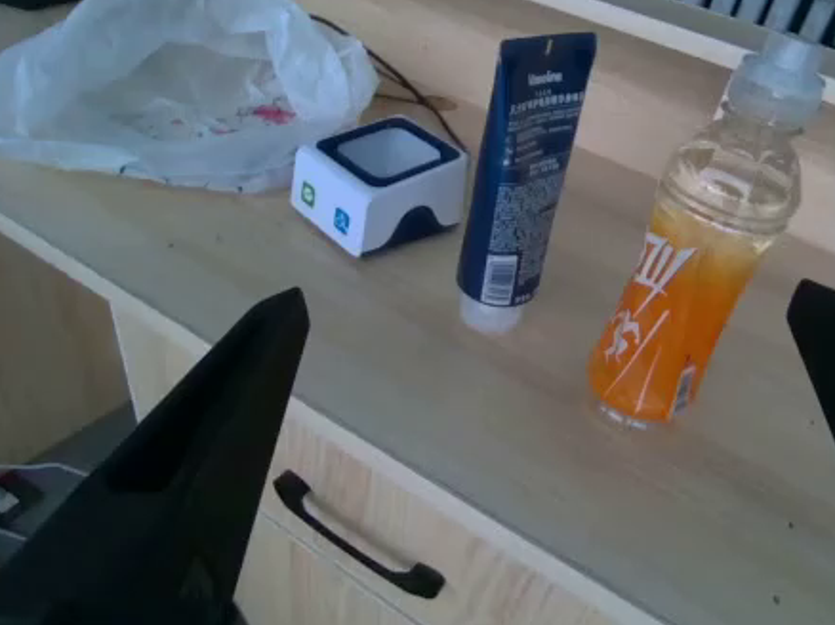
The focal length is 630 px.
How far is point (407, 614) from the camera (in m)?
0.428
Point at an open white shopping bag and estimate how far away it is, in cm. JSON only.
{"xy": [166, 84], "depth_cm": 65.7}
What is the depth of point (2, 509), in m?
1.282
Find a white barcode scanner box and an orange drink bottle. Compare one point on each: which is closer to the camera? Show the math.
White barcode scanner box: pixel (380, 181), depth ~ 46.9 cm
Orange drink bottle: pixel (694, 244), depth ~ 31.4 cm
Comparison: 31.4 < 46.9
Closer: orange drink bottle
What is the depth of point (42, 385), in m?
1.284
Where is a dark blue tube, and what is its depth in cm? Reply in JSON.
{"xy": [523, 168], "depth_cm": 36.7}
